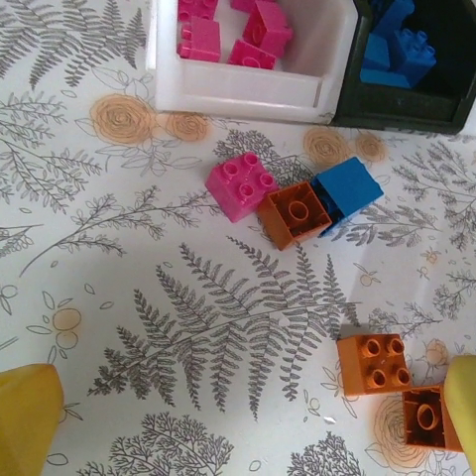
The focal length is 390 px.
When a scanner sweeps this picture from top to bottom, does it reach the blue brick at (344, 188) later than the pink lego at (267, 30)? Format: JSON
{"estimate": "yes"}
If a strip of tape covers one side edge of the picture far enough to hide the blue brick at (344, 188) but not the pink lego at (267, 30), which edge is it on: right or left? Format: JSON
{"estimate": "right"}
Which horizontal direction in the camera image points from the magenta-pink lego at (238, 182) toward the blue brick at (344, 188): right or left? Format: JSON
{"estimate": "right"}
